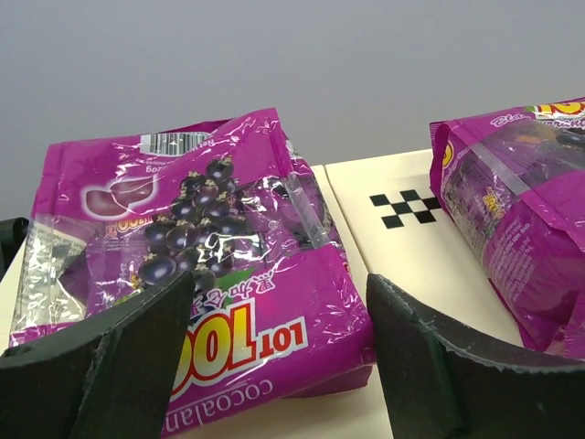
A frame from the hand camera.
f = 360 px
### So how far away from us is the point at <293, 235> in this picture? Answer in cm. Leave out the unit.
15.7

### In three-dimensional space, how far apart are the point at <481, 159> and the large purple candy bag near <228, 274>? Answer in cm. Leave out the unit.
14.9

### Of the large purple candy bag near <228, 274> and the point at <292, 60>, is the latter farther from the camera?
Yes

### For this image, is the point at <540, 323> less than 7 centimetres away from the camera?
No

